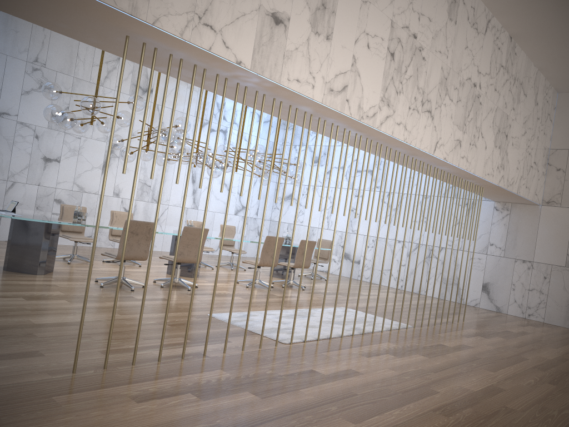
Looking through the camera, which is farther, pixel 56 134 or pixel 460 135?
pixel 56 134

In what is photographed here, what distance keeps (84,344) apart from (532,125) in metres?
9.08

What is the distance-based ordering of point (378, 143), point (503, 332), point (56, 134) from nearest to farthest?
point (378, 143), point (503, 332), point (56, 134)

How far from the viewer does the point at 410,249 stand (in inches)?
280

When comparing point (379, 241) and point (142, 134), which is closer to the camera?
point (142, 134)

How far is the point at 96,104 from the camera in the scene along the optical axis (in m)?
7.08

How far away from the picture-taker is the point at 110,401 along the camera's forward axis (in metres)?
3.13

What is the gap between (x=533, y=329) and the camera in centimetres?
929

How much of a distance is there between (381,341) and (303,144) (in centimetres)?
1015

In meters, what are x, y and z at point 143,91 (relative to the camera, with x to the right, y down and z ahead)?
(-3.51, -3.03, 12.24)

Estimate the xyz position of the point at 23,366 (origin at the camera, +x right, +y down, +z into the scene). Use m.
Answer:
(-1.85, 1.08, 3.49)

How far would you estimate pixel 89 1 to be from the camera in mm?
3152

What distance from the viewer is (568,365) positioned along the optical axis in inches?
254

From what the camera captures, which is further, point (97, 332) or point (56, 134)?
point (56, 134)

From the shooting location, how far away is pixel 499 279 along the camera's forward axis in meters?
11.2

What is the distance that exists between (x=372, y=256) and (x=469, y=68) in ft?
23.0

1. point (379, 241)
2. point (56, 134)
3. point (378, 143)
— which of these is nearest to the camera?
point (378, 143)

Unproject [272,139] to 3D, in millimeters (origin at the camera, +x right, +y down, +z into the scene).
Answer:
(-383, -2361, 15804)

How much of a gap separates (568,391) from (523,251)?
250 inches

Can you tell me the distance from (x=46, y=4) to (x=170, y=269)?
6286 mm

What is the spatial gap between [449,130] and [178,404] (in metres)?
5.42

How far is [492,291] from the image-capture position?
11275 millimetres

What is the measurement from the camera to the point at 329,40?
4821 millimetres
